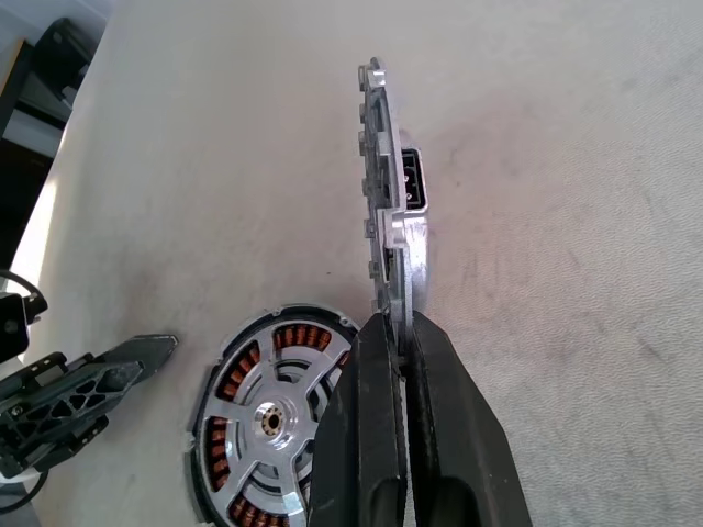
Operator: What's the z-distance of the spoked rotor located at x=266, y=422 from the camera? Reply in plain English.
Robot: From the viewpoint of this photo, the spoked rotor located at x=266, y=422 is 6.8 inches away.
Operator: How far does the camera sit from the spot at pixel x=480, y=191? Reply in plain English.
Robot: In this image, the depth of the spot at pixel x=480, y=191 is roughly 6.9 inches.
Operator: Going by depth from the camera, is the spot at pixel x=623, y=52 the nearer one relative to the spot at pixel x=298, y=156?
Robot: yes
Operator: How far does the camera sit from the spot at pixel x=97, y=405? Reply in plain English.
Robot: The spot at pixel x=97, y=405 lies at roughly 9.3 inches from the camera.
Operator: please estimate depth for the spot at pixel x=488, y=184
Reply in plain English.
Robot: Relative to the camera, the spot at pixel x=488, y=184 sits at a depth of 6.8 inches.
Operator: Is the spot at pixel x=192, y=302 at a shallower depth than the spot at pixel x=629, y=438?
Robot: no
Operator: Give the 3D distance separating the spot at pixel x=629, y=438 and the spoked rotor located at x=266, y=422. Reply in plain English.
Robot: The spot at pixel x=629, y=438 and the spoked rotor located at x=266, y=422 are 4.9 inches apart.
